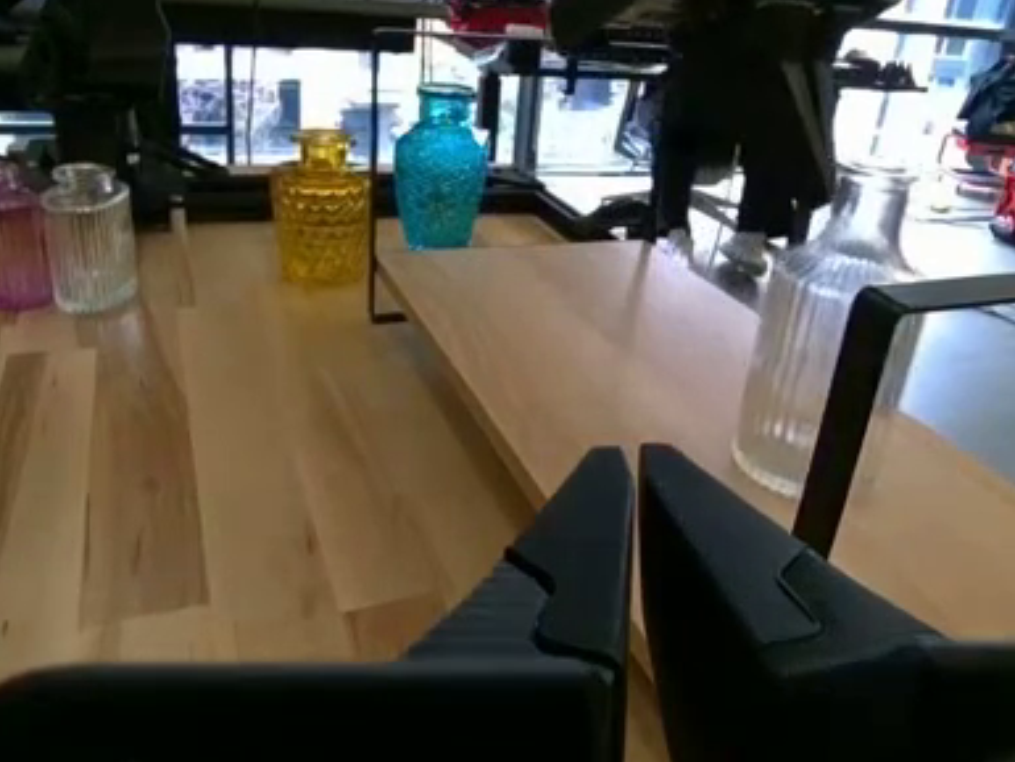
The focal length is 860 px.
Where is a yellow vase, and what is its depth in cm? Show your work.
Location: (320, 193)
Endpoints: (320, 130), (320, 283)
Size in the image = 283 − 130 = 153 px
Real size ≈ 11.2 cm
Depth = focal length × real size ÷ size in the image = 860 × 11.2 ÷ 153 = 63.0 cm
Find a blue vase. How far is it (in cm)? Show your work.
Location: (438, 151)
Endpoints: (396, 167), (486, 167)
Size in the image = 486 − 396 = 90 px
Real size ≈ 6.7 cm
Depth = focal length × real size ÷ size in the image = 860 × 6.7 ÷ 90 = 64.0 cm
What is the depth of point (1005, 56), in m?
4.486
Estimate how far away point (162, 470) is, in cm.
38.7
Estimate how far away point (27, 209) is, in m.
0.506
